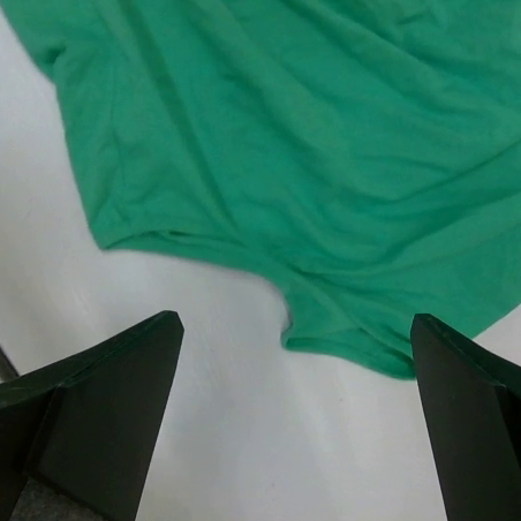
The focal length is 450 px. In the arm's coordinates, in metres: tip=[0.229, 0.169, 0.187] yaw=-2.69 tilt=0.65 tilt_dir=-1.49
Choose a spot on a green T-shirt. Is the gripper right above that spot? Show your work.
Green T-shirt: at (398, 155)
Spot straight below the gripper: (239, 227)
Error right in the picture ≈ 0.112 m
Error up in the picture ≈ 0.048 m
Picture right, in the arm's axes = (cos(yaw), sin(yaw)) = (cos(-2.69), sin(-2.69)) = (-0.900, -0.436)
Picture up, in the arm's axes = (-sin(yaw), cos(yaw)) = (0.436, -0.900)
Move = error right × picture right + error up × picture up = 0.112 × (-0.900, -0.436) + 0.048 × (0.436, -0.900) = (-0.080, -0.092) m
New position = tip + move = (0.229, 0.169) + (-0.080, -0.092) = (0.149, 0.077) m
Distance to move = √((-0.080)² + (-0.092)²) = 0.122 m
Lined up (within 0.02 m)? 0.122 ≥ 0.02, so no
